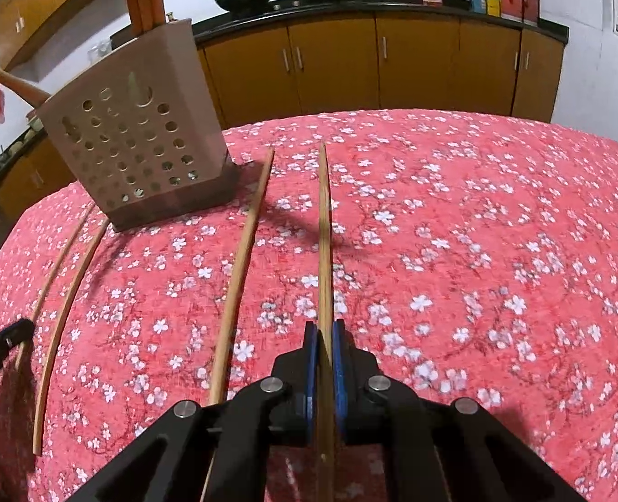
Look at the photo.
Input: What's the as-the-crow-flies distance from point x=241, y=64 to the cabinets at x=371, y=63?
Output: 0.579 meters.
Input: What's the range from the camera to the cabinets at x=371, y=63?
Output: 1.037 meters.
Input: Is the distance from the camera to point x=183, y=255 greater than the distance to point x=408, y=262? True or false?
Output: True.
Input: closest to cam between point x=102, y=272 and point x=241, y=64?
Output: Point x=102, y=272.
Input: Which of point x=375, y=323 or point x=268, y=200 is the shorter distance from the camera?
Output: Point x=375, y=323.
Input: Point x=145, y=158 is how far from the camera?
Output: 0.172 meters.
